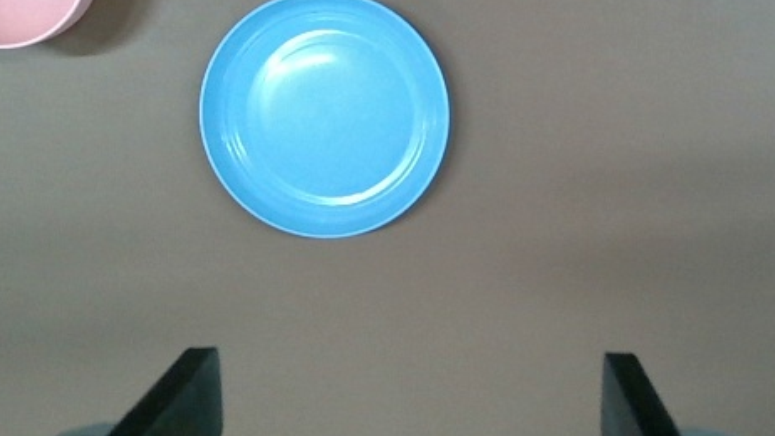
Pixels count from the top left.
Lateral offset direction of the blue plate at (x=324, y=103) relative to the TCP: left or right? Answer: left
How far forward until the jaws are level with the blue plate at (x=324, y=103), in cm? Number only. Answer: 38.2
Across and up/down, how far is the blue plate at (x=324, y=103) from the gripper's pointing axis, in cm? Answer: 9.8 to the left / 4.0 up
